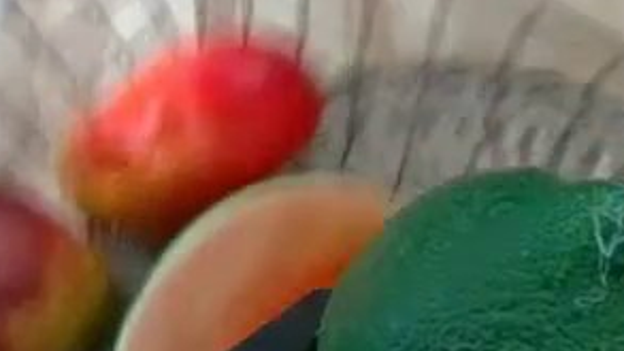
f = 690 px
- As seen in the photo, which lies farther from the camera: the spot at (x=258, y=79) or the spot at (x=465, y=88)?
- The spot at (x=465, y=88)
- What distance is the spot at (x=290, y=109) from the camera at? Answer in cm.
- 26.3 centimetres
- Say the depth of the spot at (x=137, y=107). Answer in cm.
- 26.8 centimetres
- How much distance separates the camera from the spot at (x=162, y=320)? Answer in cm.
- 24.4 centimetres
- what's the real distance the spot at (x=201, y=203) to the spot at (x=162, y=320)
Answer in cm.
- 4.4 centimetres
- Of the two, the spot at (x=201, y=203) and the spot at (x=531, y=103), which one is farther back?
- The spot at (x=531, y=103)
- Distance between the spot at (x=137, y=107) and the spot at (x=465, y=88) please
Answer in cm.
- 16.3 centimetres
